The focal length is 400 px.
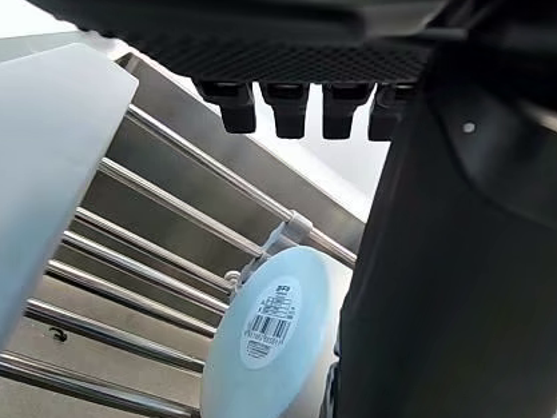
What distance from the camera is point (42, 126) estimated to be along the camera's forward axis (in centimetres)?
10.8

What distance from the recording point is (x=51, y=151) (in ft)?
0.338

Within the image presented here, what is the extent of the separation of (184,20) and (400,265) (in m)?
0.045

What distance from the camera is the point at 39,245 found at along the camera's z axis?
8.4cm

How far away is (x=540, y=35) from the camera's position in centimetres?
4.2

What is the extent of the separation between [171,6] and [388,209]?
0.132 ft

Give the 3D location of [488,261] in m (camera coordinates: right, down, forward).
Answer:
(0.026, 0.006, 0.047)

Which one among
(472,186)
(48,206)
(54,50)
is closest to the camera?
(472,186)

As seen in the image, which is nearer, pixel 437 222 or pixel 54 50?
pixel 437 222

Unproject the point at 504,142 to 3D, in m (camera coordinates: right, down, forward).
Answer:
(0.026, -0.008, 0.043)

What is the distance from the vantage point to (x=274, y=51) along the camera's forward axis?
66mm

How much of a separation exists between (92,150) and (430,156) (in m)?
0.098

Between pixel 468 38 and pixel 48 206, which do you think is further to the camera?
pixel 48 206

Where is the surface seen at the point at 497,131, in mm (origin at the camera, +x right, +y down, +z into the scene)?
(25, -9, 44)

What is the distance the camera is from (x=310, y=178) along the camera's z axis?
399 millimetres

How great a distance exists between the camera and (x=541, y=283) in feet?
0.150

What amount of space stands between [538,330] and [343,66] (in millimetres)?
51

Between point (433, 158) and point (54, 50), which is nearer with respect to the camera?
point (433, 158)

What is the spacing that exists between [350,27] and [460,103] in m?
0.017

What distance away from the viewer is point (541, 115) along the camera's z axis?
1.63 inches

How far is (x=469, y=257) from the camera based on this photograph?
48mm

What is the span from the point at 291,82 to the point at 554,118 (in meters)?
0.051

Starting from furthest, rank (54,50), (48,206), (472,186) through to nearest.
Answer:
(54,50)
(48,206)
(472,186)
